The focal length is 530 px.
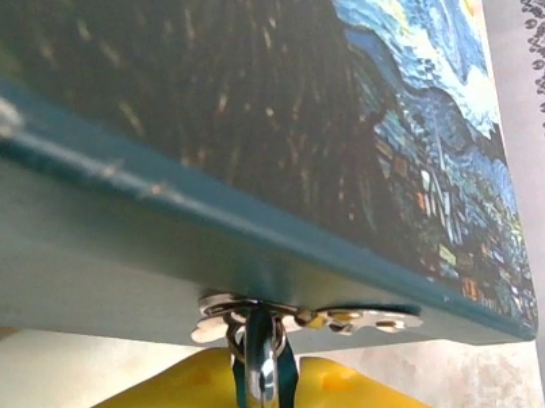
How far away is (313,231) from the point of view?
2.08 inches

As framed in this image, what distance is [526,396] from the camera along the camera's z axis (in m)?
0.492

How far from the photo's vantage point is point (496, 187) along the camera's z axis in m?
0.128

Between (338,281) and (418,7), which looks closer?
(338,281)

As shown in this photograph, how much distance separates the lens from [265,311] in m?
0.075

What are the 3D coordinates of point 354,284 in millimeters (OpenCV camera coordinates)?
(10, 9, 63)

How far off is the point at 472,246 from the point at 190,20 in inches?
2.89

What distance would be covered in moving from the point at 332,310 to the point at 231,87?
0.041m

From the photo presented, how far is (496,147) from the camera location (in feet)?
0.446

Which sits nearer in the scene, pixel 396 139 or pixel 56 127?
pixel 56 127

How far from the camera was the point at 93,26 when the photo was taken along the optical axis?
3.6 centimetres

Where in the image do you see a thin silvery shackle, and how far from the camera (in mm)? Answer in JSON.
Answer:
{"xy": [264, 383], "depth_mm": 71}

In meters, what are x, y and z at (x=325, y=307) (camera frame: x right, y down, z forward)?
(0.008, 0.015, 0.077)

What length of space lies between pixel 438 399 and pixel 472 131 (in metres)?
0.231

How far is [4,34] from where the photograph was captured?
0.102 feet

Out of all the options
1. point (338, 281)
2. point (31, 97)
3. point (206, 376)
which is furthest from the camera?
point (206, 376)

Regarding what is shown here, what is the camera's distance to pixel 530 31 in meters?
0.702

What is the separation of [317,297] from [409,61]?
0.046m
